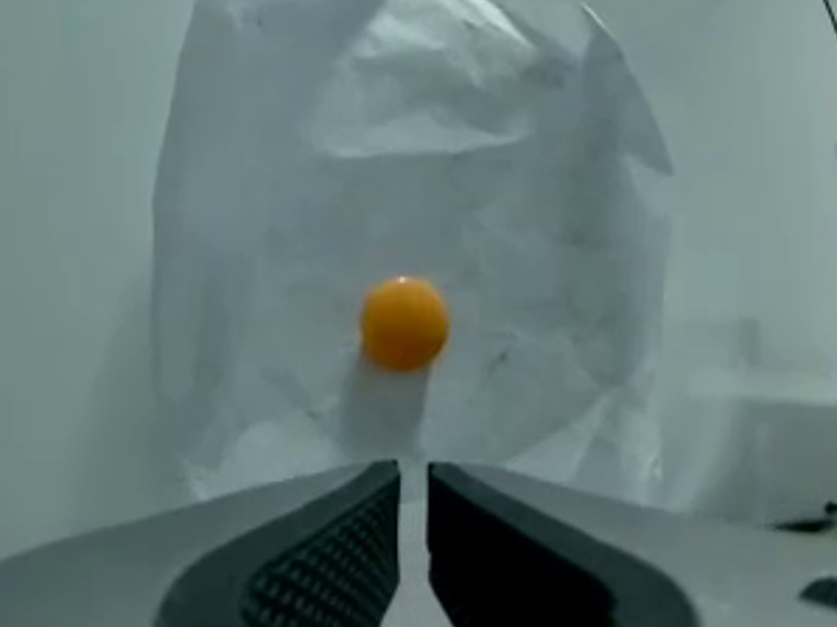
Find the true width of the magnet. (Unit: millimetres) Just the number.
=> 29
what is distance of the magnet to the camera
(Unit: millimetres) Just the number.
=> 132
